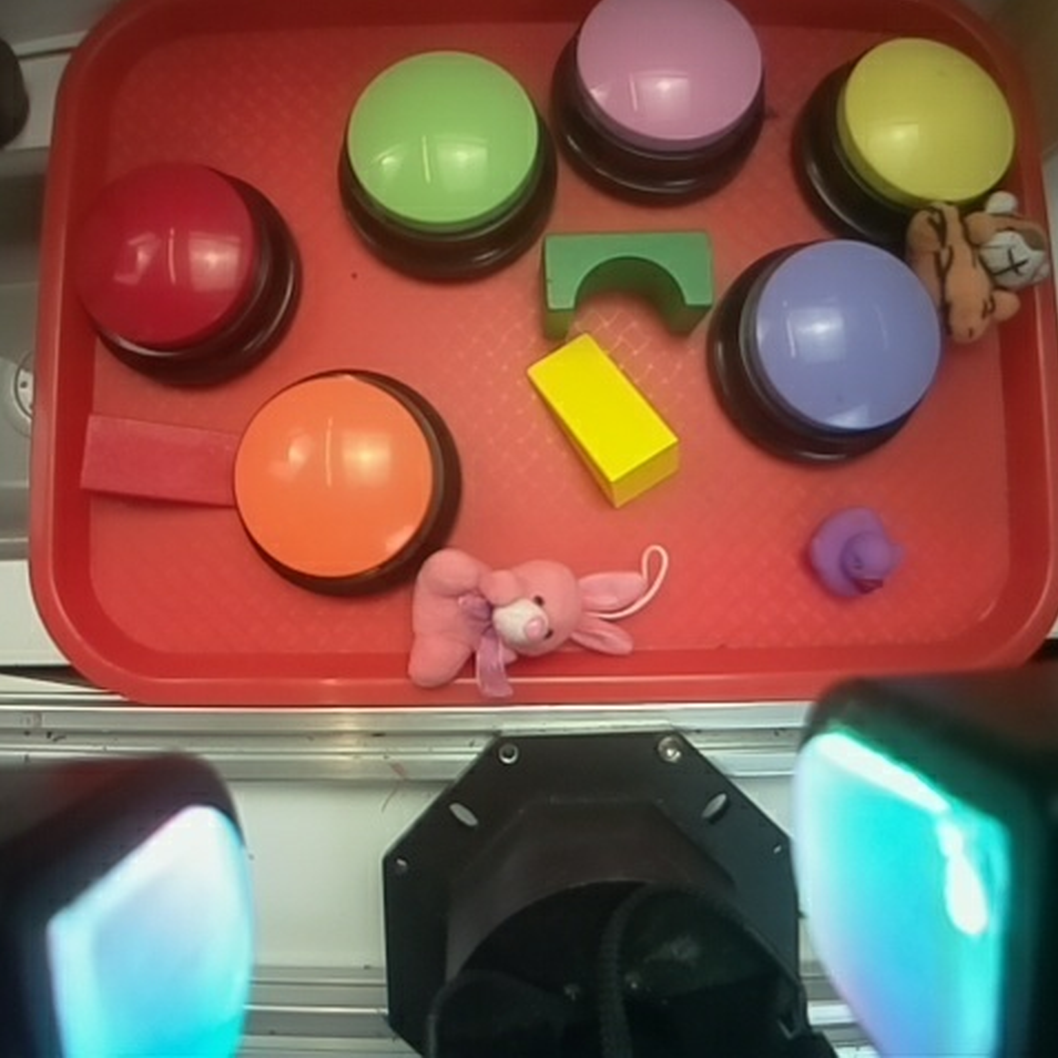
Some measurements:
Could a parallel gripper set to 10 cm close around the orange button @ 340,475?
=> yes
Jaw opening for the yellow wedge block @ 604,415? Tell me briefly.
=> Measured across, the yellow wedge block @ 604,415 comes to 3 cm.
Work out how far the yellow button @ 926,123 is from the camera's viewpoint. Tell me briefly.
=> In this image, the depth of the yellow button @ 926,123 is roughly 27 cm.
How far away does the blue-purple button @ 835,340 sit from the point where this was shot? Tell me briefly.
=> The distance between the lens and the blue-purple button @ 835,340 is 26 cm.
What is the Euclidean distance between the yellow button @ 926,123 and the orange button @ 340,475? Tell me briefly.
=> The distance from the yellow button @ 926,123 to the orange button @ 340,475 is 26 cm.
If you measured straight from the yellow wedge block @ 604,415 to the blue-purple button @ 835,340 with a ruler, what would you get? Tell me briefly.
=> The distance separating the yellow wedge block @ 604,415 and the blue-purple button @ 835,340 is roughly 9 cm.
